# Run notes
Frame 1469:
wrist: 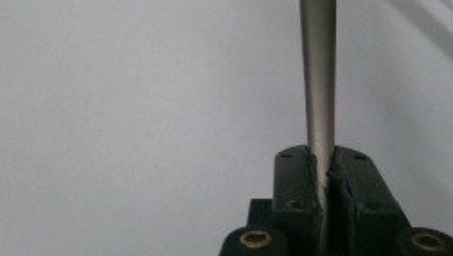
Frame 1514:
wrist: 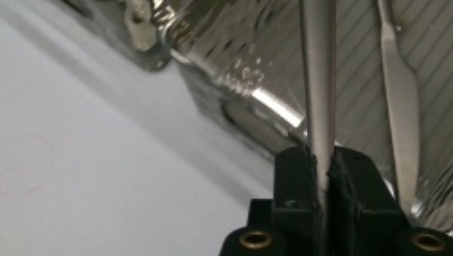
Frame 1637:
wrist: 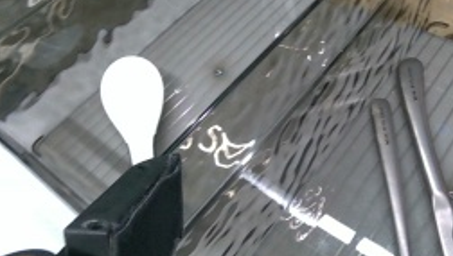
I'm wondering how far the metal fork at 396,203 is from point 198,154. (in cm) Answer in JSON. {"estimate_cm": 11.2}
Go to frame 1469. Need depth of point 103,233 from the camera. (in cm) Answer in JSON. {"estimate_cm": 17.1}
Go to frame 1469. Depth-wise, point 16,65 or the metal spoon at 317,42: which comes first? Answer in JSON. {"estimate": "metal spoon at 317,42"}
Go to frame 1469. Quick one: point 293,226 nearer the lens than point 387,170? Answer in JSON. {"estimate": true}
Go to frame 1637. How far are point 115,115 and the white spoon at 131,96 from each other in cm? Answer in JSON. {"estimate_cm": 1.8}
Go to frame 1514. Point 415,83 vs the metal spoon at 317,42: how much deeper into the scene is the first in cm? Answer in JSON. {"estimate_cm": 15.3}
